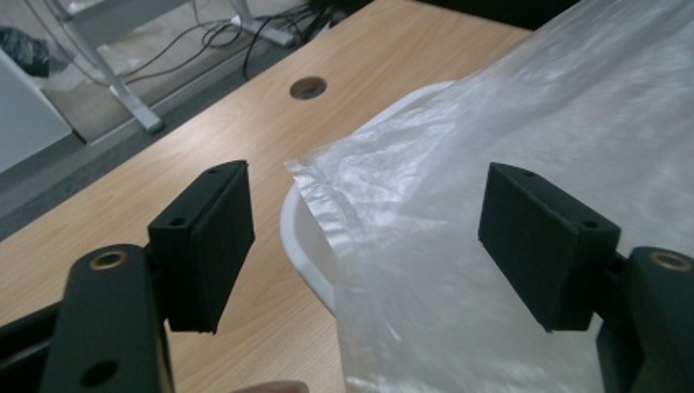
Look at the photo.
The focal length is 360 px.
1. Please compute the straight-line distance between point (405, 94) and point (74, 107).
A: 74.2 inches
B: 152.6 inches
A
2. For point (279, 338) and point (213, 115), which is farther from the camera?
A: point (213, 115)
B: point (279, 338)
A
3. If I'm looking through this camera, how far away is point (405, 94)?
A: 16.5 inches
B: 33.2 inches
A
